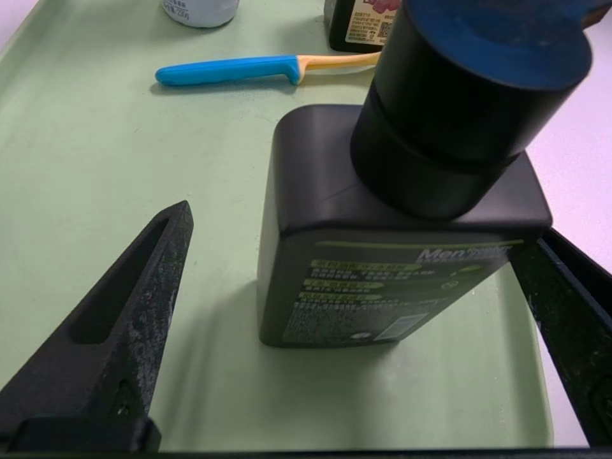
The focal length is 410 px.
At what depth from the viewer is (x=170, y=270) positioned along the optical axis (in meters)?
0.102

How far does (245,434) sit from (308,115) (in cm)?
11.9

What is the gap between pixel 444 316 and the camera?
0.612 ft

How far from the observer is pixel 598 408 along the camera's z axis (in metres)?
0.077

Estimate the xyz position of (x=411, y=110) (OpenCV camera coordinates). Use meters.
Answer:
(0.017, -0.020, 0.067)

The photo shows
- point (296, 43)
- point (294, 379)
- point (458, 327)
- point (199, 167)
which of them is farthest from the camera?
point (296, 43)

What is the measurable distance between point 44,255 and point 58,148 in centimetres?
5.7

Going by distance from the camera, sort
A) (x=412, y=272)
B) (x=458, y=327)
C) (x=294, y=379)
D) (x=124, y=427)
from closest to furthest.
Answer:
(x=124, y=427) → (x=412, y=272) → (x=294, y=379) → (x=458, y=327)

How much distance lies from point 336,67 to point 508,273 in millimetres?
151

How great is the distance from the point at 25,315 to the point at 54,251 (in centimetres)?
2.8

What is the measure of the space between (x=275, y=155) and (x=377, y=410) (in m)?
0.116

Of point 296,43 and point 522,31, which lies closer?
point 522,31

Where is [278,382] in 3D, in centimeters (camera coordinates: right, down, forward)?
(-1.1, 6.1, 16.3)

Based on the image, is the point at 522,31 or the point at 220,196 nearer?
the point at 522,31

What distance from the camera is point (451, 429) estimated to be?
0.163 metres

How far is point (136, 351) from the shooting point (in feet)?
0.265

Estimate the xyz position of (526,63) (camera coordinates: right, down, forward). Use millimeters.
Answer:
(33, -24, 60)

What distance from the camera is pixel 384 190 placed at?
83mm

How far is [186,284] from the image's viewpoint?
0.176 metres

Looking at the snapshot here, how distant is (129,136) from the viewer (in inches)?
8.22

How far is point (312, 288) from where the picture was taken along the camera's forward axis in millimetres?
108
